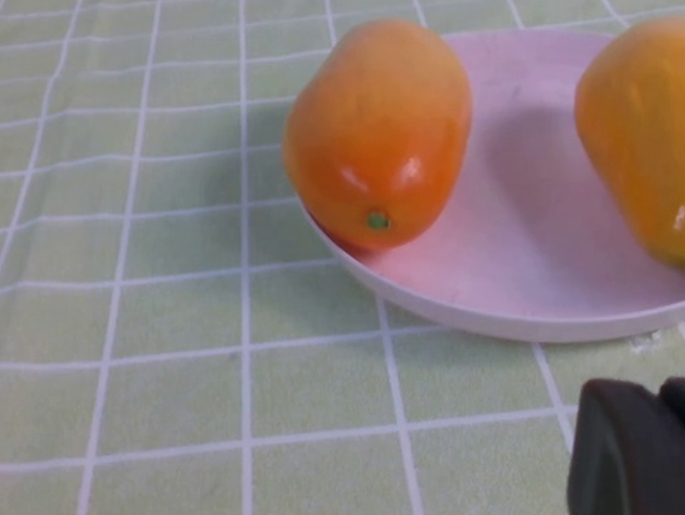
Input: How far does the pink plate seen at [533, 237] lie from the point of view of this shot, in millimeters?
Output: It's about 322 millimeters away.
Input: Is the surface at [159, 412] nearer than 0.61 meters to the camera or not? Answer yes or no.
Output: yes
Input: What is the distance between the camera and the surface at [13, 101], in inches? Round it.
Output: Approximately 17 inches.
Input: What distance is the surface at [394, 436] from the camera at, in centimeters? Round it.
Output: Estimated at 26 centimeters.
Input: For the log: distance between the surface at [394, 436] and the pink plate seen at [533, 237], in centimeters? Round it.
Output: I get 10 centimeters.
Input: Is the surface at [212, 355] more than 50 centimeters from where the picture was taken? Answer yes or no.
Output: no
